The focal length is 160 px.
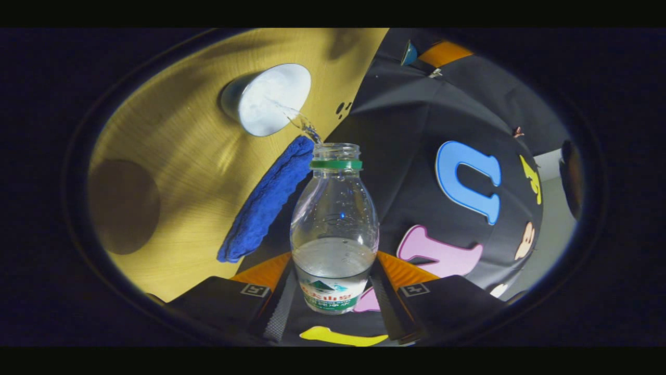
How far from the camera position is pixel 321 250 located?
0.322 feet

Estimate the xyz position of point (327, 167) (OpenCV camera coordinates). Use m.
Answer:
(-0.004, -0.023, 0.098)

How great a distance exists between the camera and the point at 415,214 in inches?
16.31

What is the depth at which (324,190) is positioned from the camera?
0.101 m

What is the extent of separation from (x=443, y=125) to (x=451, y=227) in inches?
17.22

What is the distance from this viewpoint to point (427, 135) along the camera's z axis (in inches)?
17.74

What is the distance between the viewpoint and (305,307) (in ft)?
1.167

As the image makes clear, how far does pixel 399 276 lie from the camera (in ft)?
0.299

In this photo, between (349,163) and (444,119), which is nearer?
(349,163)

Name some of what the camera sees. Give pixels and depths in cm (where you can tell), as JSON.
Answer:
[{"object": "bottle", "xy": [334, 229], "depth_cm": 9.7}, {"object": "teacup", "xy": [269, 99]}]

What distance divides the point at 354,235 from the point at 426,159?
505mm

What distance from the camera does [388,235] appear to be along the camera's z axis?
427mm

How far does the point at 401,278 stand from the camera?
88 millimetres

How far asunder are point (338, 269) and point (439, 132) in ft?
2.054

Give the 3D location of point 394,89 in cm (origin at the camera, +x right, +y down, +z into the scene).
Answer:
(24.6, -50.3, 42.4)

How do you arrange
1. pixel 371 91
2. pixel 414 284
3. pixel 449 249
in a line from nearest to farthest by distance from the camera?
pixel 414 284, pixel 449 249, pixel 371 91

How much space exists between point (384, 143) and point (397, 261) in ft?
1.629

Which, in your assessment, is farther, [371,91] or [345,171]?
[371,91]
